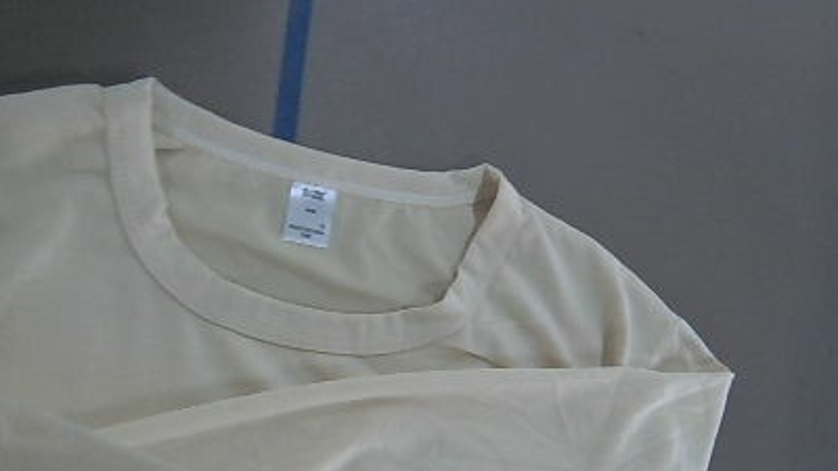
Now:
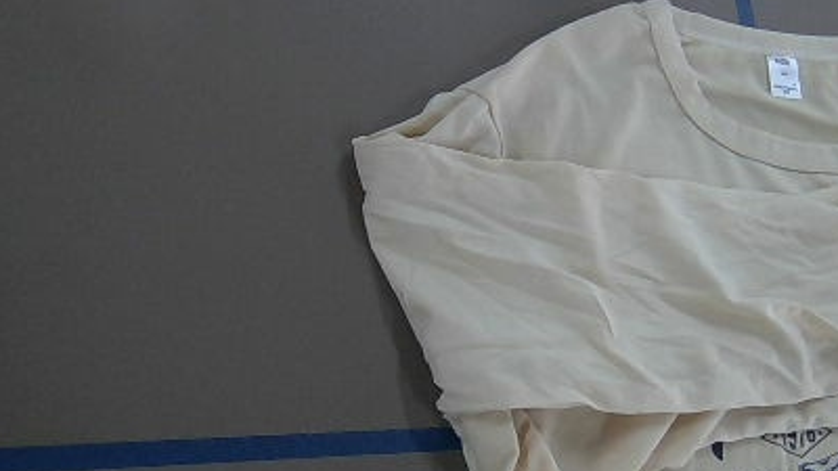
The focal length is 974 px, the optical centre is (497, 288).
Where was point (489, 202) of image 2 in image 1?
out of view
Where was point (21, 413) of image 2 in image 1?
out of view
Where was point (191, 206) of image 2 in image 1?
out of view
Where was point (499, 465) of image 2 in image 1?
out of view
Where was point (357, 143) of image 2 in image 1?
out of view
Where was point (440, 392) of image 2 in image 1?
out of view
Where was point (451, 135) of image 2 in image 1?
out of view
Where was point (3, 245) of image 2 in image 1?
out of view
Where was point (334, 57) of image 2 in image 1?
out of view
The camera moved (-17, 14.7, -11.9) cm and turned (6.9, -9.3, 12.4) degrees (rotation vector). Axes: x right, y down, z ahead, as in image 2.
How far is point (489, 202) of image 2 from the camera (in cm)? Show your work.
Same point in image 1: out of view, so can't triangulate
Depth by eye: about 45.6 cm
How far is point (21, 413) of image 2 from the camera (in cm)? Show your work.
Same point in image 1: out of view, so can't triangulate
Depth by eye: about 36.6 cm
